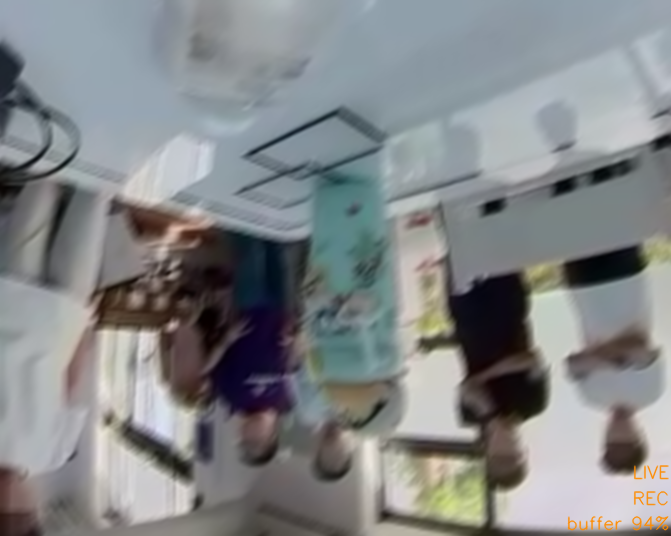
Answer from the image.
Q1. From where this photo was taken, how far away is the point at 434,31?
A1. 17.9 cm

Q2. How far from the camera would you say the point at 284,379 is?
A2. 232.9 cm

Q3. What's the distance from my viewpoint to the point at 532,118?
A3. 27.0 cm

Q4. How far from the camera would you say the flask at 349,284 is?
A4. 31.5 cm

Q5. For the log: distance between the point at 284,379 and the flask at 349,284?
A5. 214.1 cm

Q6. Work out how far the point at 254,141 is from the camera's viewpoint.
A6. 29.3 cm

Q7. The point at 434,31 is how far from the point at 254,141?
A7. 17.2 cm

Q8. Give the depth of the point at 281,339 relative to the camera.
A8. 234.2 cm

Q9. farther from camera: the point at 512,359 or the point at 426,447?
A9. The point at 426,447

